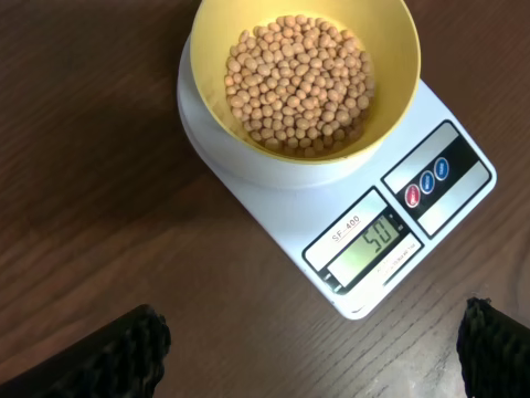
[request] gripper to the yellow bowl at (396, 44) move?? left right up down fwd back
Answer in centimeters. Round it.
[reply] 5cm to the right / 6cm up / 15cm forward
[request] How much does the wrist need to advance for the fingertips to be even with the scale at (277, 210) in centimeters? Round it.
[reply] 14cm
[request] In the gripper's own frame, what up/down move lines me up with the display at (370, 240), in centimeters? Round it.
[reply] 6cm down
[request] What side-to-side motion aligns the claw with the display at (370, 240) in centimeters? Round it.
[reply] 4cm to the right
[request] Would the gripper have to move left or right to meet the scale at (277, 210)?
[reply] left
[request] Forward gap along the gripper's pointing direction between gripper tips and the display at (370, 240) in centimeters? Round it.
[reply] 13cm
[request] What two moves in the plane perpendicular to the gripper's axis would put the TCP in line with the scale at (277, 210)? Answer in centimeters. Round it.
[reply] 2cm to the left / 4cm down
